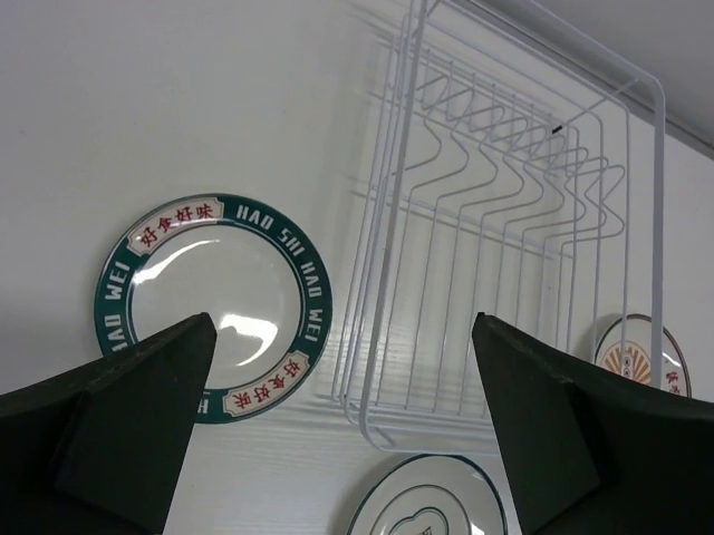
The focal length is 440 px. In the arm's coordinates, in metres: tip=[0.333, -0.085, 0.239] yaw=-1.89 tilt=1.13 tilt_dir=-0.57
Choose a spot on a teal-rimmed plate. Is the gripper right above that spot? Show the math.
Teal-rimmed plate: pixel (221, 255)
Spot straight below the gripper: (223, 342)
Gap right in the image ≈ -0.006 m
Gap up in the image ≈ 0.070 m
Image right, in the arm's axes = (cos(yaw), sin(yaw)) = (cos(-1.89), sin(-1.89)) = (-0.314, -0.949)
Image up, in the arm's axes = (-sin(yaw), cos(yaw)) = (0.949, -0.314)
Move = gap right · image right + gap up · image up = -0.006 · (-0.314, -0.949) + 0.070 · (0.949, -0.314) = (0.068, -0.016) m
New position = tip + move = (0.333, -0.085) + (0.068, -0.016) = (0.401, -0.101) m
Distance to move = √(0.068² + (-0.016)²) = 0.070 m
Lined up (within 0.02 m)? 0.070 ≥ 0.02, so no
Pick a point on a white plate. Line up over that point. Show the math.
White plate: pixel (435, 495)
Spot straight below the gripper: (223, 342)
Gap right in the image ≈ 0.204 m
Gap up in the image ≈ -0.146 m
Image right, in the arm's axes = (cos(yaw), sin(yaw)) = (cos(-1.89), sin(-1.89)) = (-0.314, -0.949)
Image up, in the arm's axes = (-sin(yaw), cos(yaw)) = (0.949, -0.314)
Move = gap right · image right + gap up · image up = 0.204 · (-0.314, -0.949) + (-0.146) · (0.949, -0.314) = (-0.203, -0.148) m
New position = tip + move = (0.333, -0.085) + (-0.203, -0.148) = (0.130, -0.233) m
Distance to move = √((-0.203)² + (-0.148)²) = 0.251 m
Lined up already (within 0.02 m)? 0.251 ≥ 0.02, so no
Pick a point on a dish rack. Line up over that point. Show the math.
Dish rack: pixel (502, 214)
Spot straight below the gripper: (223, 342)
Gap right in the image ≈ 0.301 m
Gap up in the image ≈ 0.144 m
Image right, in the arm's axes = (cos(yaw), sin(yaw)) = (cos(-1.89), sin(-1.89)) = (-0.314, -0.949)
Image up, in the arm's axes = (-sin(yaw), cos(yaw)) = (0.949, -0.314)
Move = gap right · image right + gap up · image up = 0.301 · (-0.314, -0.949) + 0.144 · (0.949, -0.314) = (0.042, -0.331) m
New position = tip + move = (0.333, -0.085) + (0.042, -0.331) = (0.375, -0.416) m
Distance to move = √(0.042² + (-0.331)²) = 0.334 m
Lined up already (within 0.02 m)? 0.334 ≥ 0.02, so no
